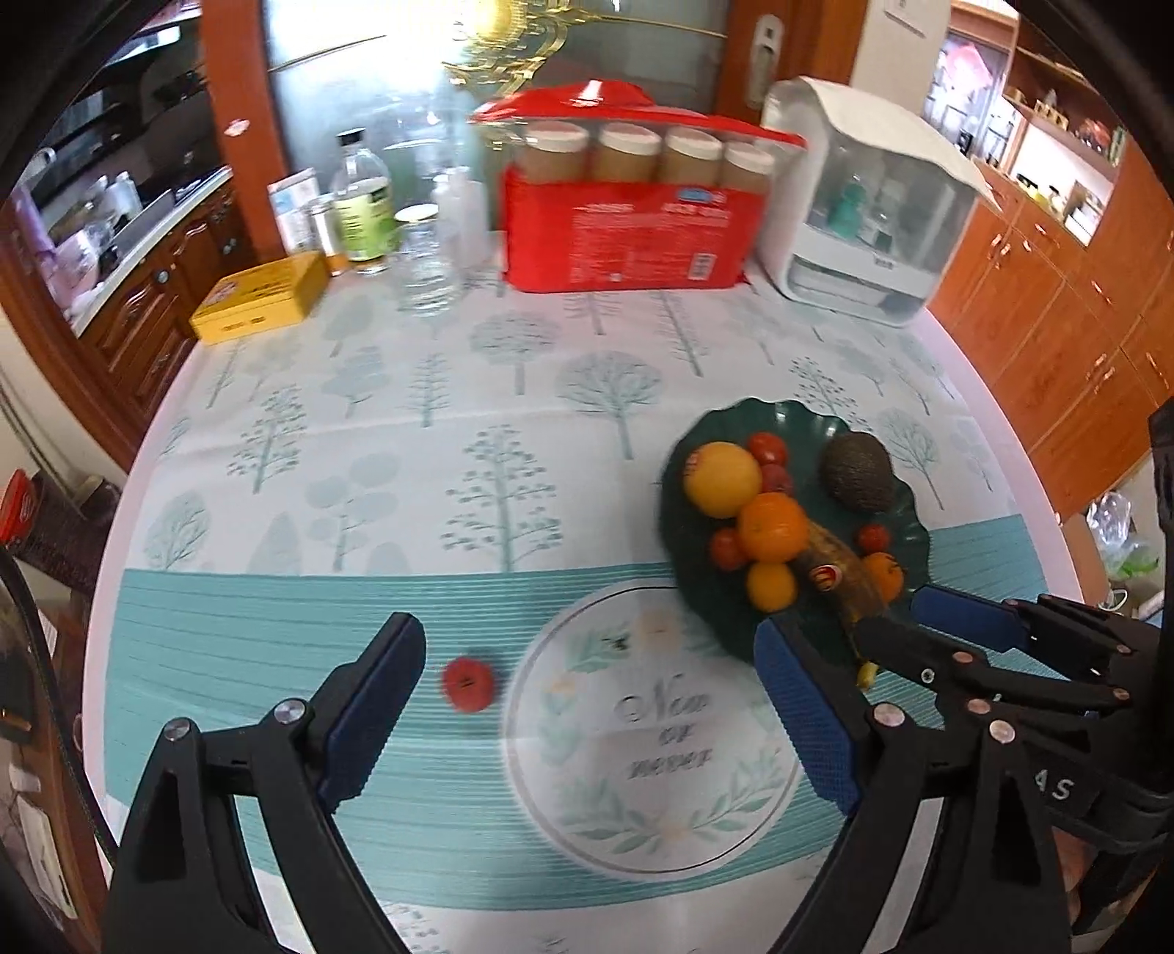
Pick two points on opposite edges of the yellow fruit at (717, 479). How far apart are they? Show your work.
Real size: about 5.3 cm
Edges: (693, 504), (747, 451)
Apparent size = sqrt((747 - 693)^2 + (504 - 451)^2) = 76 px
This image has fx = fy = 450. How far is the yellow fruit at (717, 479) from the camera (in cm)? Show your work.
Distance = focal length * real size / apparent size = 450 * 5.3 / 76 = 31.4 cm
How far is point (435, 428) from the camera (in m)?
0.362
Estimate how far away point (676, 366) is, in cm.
41.8
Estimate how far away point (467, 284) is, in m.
0.476
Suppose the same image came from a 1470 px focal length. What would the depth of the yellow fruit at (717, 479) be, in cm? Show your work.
Distance = focal length * real size / apparent size = 1470 * 5.3 / 76 = 102.5 cm
